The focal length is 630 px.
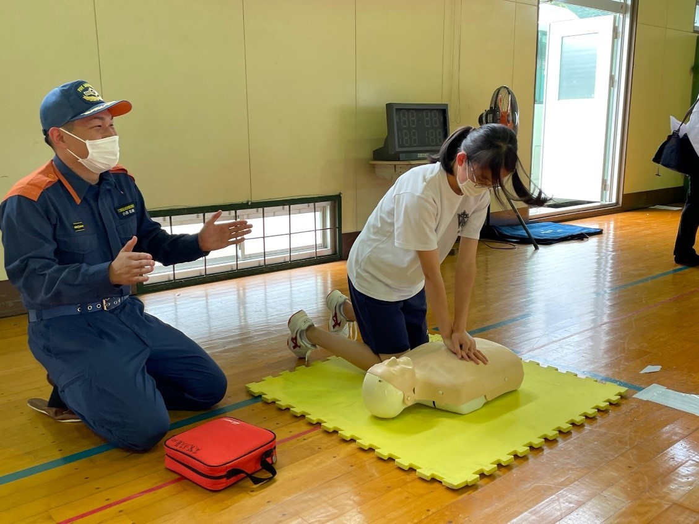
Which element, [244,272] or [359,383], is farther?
[244,272]

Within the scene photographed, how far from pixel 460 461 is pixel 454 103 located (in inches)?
168

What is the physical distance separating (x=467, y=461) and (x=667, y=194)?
7.66 metres

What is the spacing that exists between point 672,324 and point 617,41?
516 centimetres

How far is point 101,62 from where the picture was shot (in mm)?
3627

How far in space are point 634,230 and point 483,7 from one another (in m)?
2.65

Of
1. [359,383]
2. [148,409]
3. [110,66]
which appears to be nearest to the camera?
[148,409]

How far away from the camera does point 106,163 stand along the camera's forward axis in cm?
209

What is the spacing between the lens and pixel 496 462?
1901 mm

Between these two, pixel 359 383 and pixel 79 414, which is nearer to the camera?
pixel 79 414

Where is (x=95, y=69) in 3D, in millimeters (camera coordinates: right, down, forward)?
(-1467, -1108, 3604)

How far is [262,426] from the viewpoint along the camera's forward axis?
219cm

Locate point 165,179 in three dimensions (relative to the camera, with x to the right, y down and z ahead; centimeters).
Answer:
(-117, -52, 397)

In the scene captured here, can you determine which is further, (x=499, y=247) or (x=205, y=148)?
(x=499, y=247)

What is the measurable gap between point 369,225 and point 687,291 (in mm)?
2544

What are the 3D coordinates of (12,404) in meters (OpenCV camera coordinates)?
(-1.28, 0.54, 2.38)

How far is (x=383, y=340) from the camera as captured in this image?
246cm

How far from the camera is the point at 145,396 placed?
2016mm

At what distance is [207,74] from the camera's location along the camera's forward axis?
404 cm

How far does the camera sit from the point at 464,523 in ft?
5.34

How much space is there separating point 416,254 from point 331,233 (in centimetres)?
273

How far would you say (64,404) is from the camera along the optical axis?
7.45ft

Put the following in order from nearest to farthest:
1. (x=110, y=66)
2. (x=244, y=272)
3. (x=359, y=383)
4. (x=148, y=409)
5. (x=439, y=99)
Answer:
1. (x=148, y=409)
2. (x=359, y=383)
3. (x=110, y=66)
4. (x=244, y=272)
5. (x=439, y=99)
